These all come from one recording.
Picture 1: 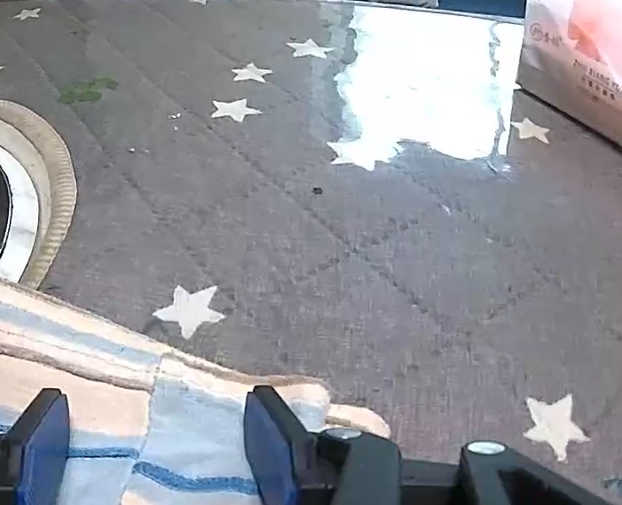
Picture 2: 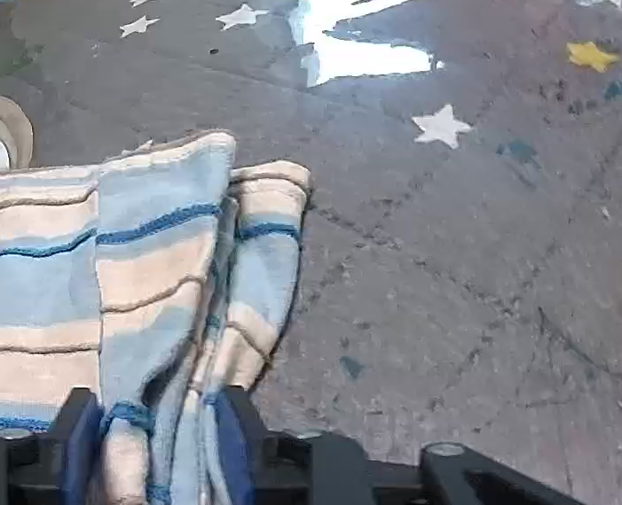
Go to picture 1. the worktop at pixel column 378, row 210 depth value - 26.7 cm
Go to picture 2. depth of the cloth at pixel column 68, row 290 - 18.2 cm
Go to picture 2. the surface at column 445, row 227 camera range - 20.0 cm
